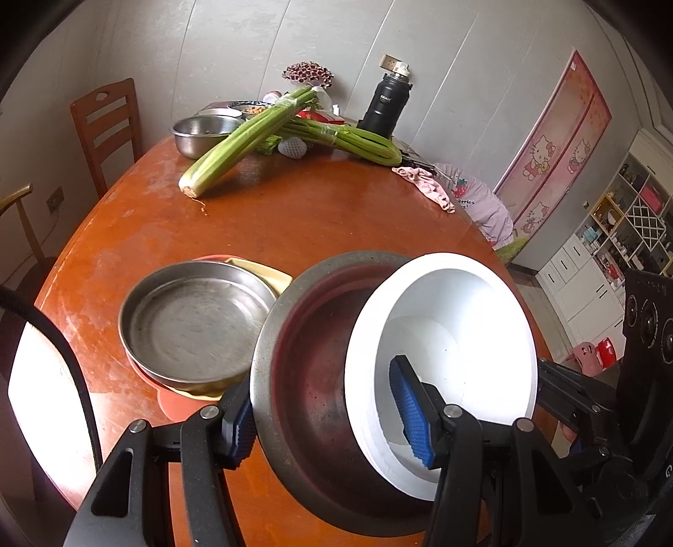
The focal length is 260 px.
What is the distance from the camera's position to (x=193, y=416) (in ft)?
0.230

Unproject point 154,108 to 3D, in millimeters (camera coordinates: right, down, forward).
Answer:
(-795, -819, 706)

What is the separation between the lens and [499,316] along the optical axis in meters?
0.118

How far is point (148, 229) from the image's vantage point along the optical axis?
0.270 metres

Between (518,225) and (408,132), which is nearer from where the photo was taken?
(408,132)

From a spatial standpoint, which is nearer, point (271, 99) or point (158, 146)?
point (158, 146)

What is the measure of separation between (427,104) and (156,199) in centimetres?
123.5

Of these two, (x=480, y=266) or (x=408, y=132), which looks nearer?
(x=480, y=266)

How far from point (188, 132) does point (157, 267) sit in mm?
360

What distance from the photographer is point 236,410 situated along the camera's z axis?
0.076 m

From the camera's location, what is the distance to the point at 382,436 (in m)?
0.074

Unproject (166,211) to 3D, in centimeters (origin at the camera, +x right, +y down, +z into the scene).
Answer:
(-23.8, -11.7, 29.8)

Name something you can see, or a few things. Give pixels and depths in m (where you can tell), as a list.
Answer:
- round wooden table (295, 219): 0.366 m
- steel bowl (311, 379): 0.109 m
- yellow dish (265, 272): 0.233 m
- wooden chair (105, 126)
- pink cloth (425, 185): 0.599 m
- white bowl (454, 337): 0.140 m

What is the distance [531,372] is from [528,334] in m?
0.021

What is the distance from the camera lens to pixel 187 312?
19.9 cm

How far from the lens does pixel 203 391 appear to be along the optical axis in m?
0.145

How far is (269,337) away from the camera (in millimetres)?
100

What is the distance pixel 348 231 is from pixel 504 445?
0.360 meters
